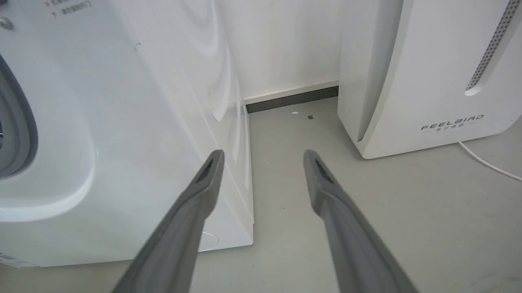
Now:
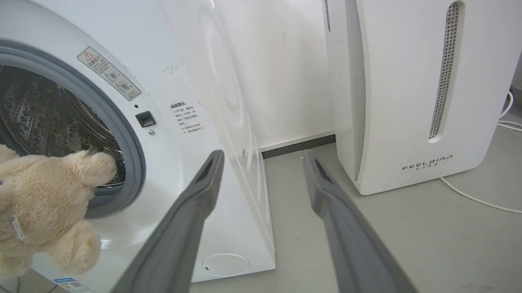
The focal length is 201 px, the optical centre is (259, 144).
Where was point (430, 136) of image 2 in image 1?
[467, 86]
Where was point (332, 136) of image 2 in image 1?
[335, 88]
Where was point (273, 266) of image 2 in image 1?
[250, 242]
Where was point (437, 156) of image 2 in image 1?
[467, 115]
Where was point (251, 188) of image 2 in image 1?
[221, 144]
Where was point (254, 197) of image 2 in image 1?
[226, 157]
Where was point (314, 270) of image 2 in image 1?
[301, 247]
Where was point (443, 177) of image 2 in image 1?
[462, 142]
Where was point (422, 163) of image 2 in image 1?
[447, 123]
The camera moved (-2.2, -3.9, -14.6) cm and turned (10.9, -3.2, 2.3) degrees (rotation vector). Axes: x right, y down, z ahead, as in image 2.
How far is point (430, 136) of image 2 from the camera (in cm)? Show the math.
Same point in image 1: (467, 86)
Lens distortion: too large to triangulate
Depth by eye ≈ 51.2 cm
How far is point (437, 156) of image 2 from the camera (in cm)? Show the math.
Same point in image 1: (467, 115)
Lens distortion: too large to triangulate
Depth by eye ≈ 54.5 cm
